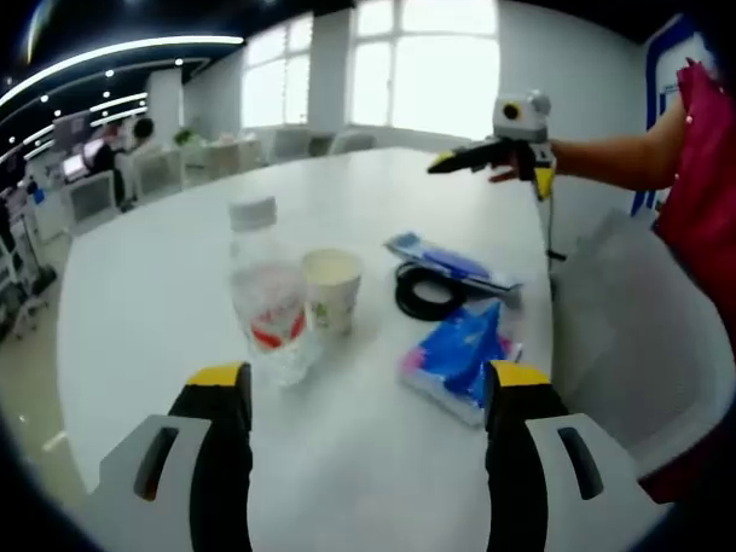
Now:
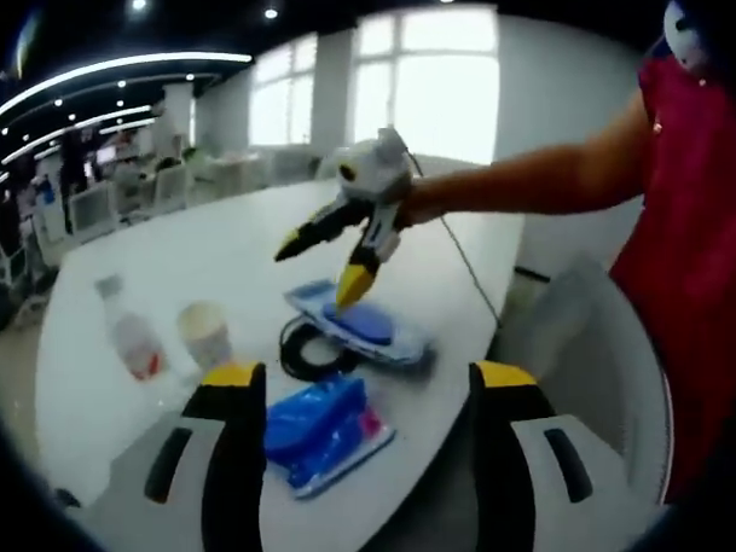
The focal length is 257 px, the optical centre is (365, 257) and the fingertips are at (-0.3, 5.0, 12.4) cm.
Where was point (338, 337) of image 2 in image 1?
[455, 274]
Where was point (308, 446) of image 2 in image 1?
[475, 369]
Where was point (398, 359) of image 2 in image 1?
[507, 288]
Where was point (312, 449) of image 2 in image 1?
[478, 372]
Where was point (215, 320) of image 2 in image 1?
[352, 262]
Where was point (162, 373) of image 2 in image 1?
[301, 335]
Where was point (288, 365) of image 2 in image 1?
[407, 308]
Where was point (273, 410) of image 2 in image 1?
[425, 345]
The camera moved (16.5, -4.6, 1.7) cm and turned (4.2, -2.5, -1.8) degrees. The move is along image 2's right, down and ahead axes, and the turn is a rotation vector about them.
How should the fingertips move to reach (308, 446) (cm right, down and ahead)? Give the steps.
Match in image 1: (475, 369)
Lens distortion: too large to triangulate
Estimated depth: about 18.4 cm
Right of the camera: about -5.2 cm
Down from the camera: about 17.3 cm
Offset = (right, down, depth) - fingertips = (-5.2, 17.3, 18.4) - (-0.3, 5.0, 12.4) = (-4.9, 12.3, 6.0) cm
Would the fingertips close on that exact spot? no
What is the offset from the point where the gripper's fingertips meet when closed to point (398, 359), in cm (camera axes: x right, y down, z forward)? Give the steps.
Match in image 1: (507, 288)
Lens distortion: too large to triangulate
Estimated depth: about 27.1 cm
Right of the camera: about 3.7 cm
Down from the camera: about 11.5 cm
Offset = (right, down, depth) - fingertips = (3.7, 11.5, 27.1) - (-0.3, 5.0, 12.4) = (4.0, 6.5, 14.7) cm
Would the fingertips close on that exact spot? no
